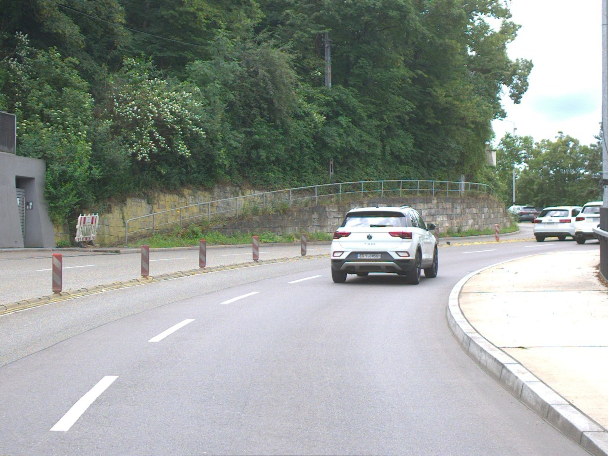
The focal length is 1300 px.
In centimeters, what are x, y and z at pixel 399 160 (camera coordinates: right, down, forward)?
(470, -330, 6413)

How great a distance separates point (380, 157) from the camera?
6226 centimetres

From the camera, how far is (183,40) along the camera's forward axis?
53.5 meters

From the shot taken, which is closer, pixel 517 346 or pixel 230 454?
pixel 230 454

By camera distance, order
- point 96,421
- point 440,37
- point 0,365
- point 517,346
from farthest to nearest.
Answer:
point 440,37 → point 517,346 → point 0,365 → point 96,421

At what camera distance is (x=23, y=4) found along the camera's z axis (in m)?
47.5

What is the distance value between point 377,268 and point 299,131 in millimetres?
30399

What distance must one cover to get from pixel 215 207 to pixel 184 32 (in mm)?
7932

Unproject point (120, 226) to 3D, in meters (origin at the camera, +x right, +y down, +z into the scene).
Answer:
(-6.36, -0.04, 45.01)

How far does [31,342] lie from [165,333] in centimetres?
180

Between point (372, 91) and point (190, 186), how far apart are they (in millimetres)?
19360

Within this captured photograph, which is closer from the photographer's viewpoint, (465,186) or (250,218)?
(250,218)

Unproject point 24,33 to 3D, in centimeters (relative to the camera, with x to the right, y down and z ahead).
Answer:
(-1100, -759, 5104)

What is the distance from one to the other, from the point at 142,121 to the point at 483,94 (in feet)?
91.7

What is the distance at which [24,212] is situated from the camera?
39.4 metres

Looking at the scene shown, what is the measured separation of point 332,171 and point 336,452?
165 ft

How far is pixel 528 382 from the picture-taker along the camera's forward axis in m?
11.0

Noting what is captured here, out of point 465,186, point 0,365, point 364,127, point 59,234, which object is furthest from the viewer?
point 465,186

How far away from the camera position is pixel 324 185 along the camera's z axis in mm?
57703

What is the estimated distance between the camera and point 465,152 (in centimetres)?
6713

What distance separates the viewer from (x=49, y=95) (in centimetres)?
4342

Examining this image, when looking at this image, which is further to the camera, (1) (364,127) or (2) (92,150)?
(1) (364,127)

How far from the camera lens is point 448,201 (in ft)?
214
